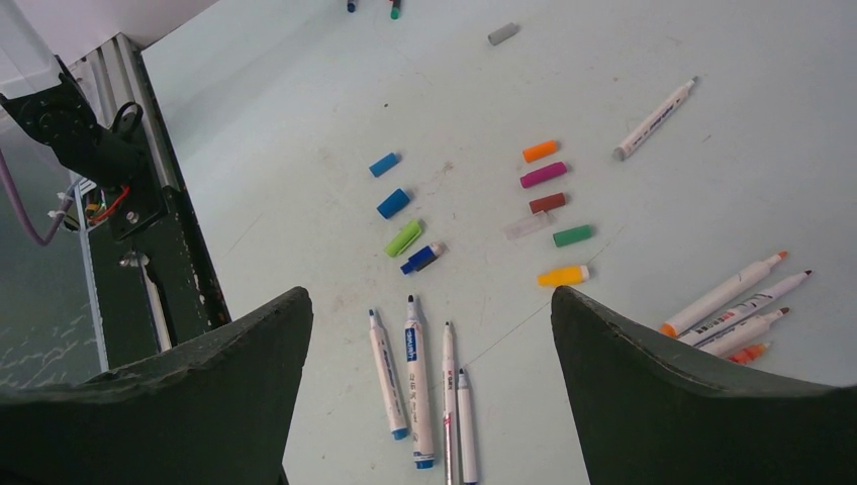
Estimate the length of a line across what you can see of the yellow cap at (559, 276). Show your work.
Actual size ~ 4.2 cm
Endpoints: (538, 280), (590, 272)
Size in pixels = sqrt((590 - 538)**2 + (280 - 272)**2) = 53 px
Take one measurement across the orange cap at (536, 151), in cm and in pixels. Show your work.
Actual size ~ 3.4 cm
Endpoints: (523, 157), (557, 143)
Size in pixels = sqrt((557 - 523)**2 + (157 - 143)**2) = 37 px
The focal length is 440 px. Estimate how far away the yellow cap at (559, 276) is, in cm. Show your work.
Distance = focal length * actual size / size in pixels = 440 * 4.2 / 53 = 34.9 cm
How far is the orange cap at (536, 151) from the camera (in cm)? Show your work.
Distance = focal length * actual size / size in pixels = 440 * 3.4 / 37 = 40.4 cm
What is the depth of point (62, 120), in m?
0.443
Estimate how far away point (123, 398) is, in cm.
6.1
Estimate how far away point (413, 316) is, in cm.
37.7
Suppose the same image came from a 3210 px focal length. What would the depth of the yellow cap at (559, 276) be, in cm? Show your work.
Distance = focal length * actual size / size in pixels = 3210 * 4.2 / 53 = 254.4 cm
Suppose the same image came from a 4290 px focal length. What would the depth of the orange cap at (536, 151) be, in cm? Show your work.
Distance = focal length * actual size / size in pixels = 4290 * 3.4 / 37 = 394.2 cm
